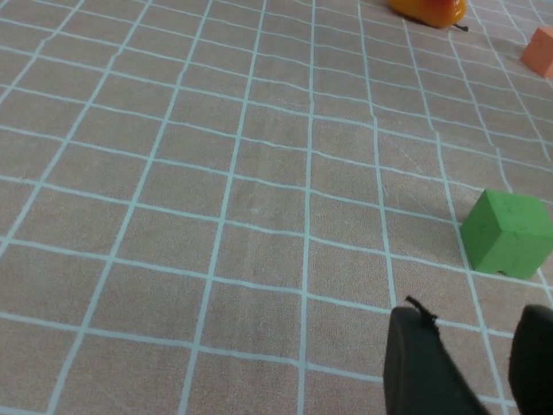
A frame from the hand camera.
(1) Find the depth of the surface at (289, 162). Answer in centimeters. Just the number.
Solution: 30.8
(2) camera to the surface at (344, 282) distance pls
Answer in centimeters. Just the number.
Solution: 25.1
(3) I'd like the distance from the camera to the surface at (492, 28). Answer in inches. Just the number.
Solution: 20.8
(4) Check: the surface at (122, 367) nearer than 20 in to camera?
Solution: yes
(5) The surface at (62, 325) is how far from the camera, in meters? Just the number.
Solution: 0.204
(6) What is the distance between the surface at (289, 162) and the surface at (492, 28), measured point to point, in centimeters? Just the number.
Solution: 33.9
